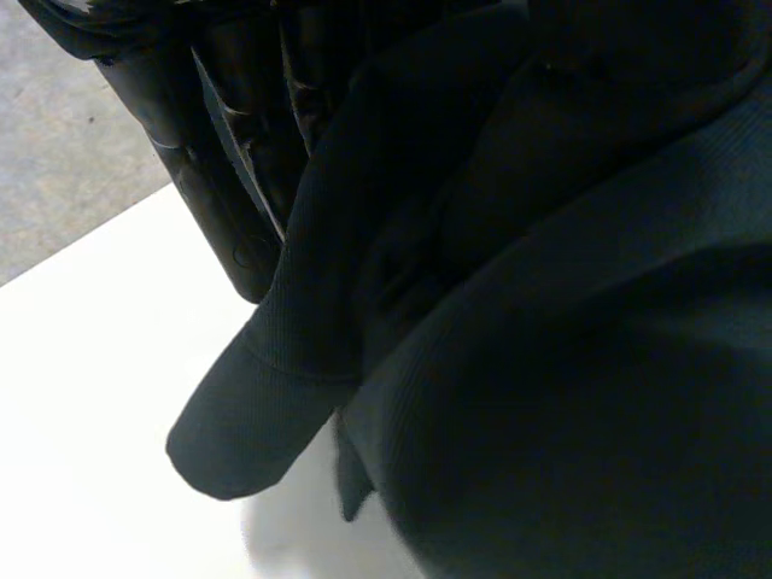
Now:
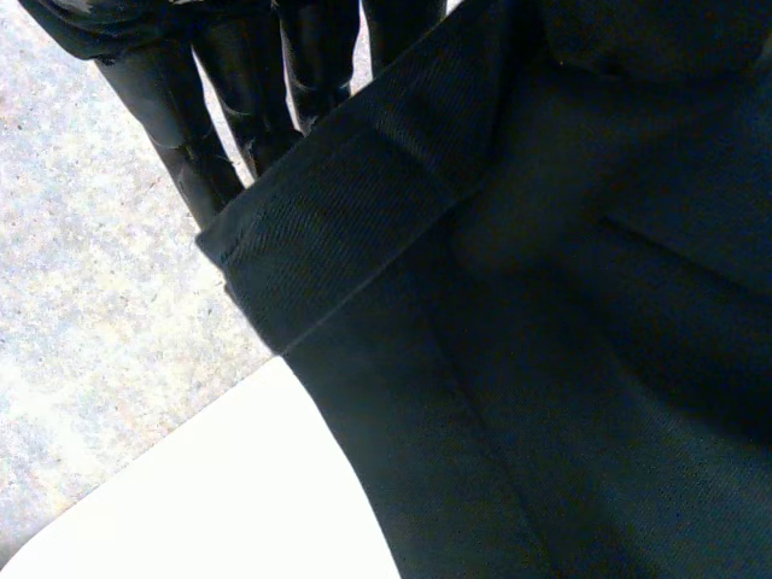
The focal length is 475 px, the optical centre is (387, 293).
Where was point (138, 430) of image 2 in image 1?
[11, 248]
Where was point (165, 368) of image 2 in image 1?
[40, 180]
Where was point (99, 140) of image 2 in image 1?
out of view
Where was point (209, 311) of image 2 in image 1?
[91, 120]
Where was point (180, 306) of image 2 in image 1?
[53, 109]
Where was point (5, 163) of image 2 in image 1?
out of view
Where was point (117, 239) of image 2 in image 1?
out of view
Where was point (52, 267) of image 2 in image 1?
out of view
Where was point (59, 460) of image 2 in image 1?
out of view
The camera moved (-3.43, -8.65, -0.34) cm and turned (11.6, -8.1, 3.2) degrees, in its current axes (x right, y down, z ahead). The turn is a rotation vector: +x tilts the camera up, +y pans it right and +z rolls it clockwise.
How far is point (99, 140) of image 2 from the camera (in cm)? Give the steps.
Match in image 1: out of view, so can't triangulate
Estimated depth ≈ 52.1 cm
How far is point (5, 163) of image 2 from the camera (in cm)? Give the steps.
Match in image 1: out of view, so can't triangulate
Estimated depth ≈ 49.1 cm
